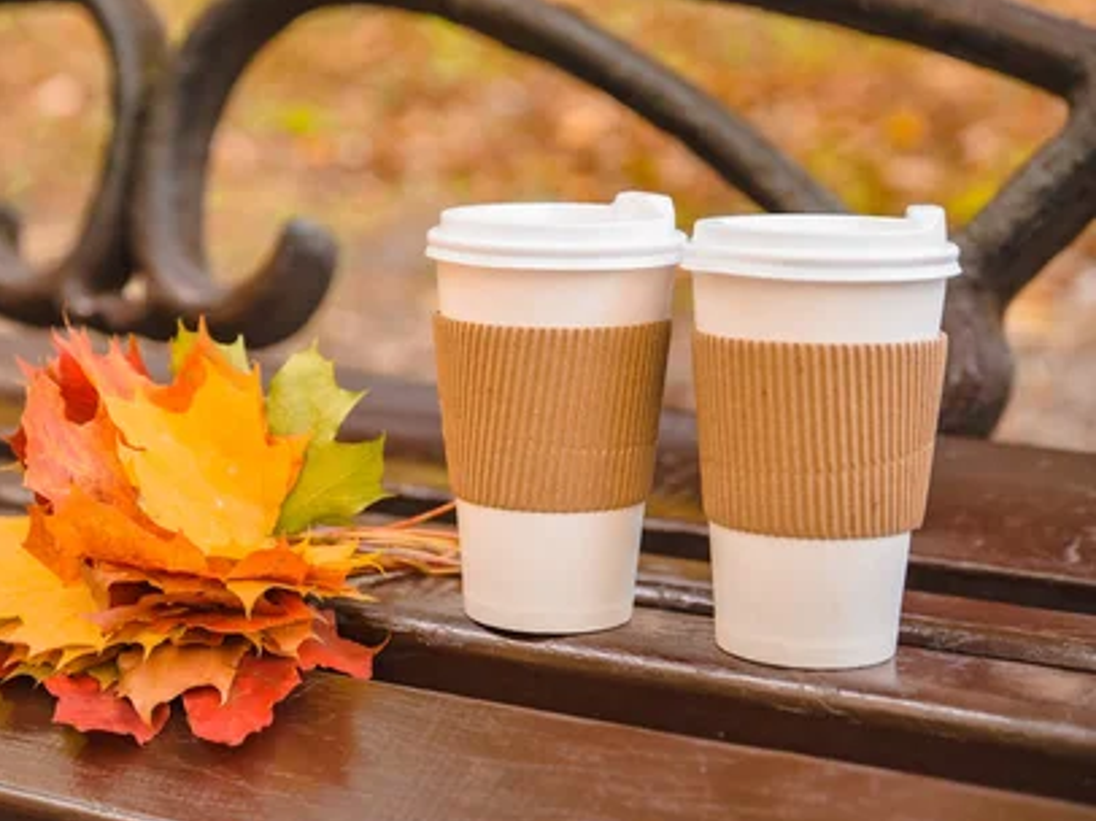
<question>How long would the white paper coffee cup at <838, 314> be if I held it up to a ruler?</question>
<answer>5.9 inches</answer>
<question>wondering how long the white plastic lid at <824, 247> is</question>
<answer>3.5 inches</answer>
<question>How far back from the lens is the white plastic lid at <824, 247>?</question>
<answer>31.8 inches</answer>
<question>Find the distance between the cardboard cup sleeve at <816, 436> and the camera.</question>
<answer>32.4 inches</answer>
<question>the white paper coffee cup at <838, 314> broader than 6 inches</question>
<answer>no</answer>
